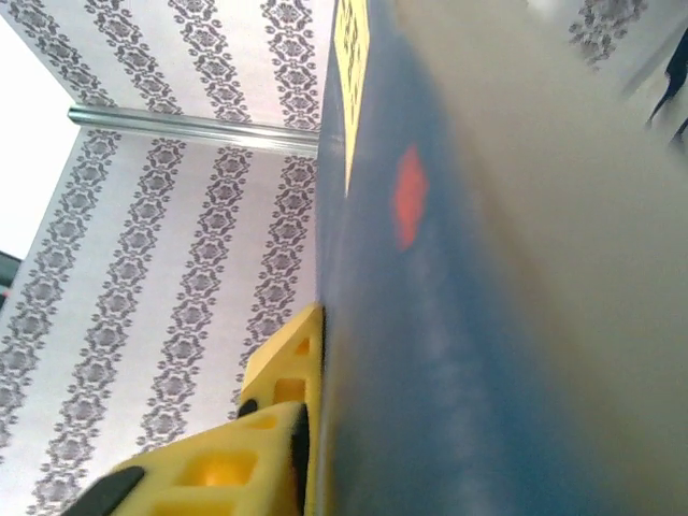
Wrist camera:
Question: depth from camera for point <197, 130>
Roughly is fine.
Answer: 83 cm

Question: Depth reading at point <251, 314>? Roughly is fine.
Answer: 74 cm

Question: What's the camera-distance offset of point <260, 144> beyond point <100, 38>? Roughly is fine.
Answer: 16 cm

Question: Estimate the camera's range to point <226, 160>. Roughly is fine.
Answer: 83 cm

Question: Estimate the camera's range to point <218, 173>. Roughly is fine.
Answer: 82 cm

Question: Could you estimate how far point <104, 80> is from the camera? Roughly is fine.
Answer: 76 cm

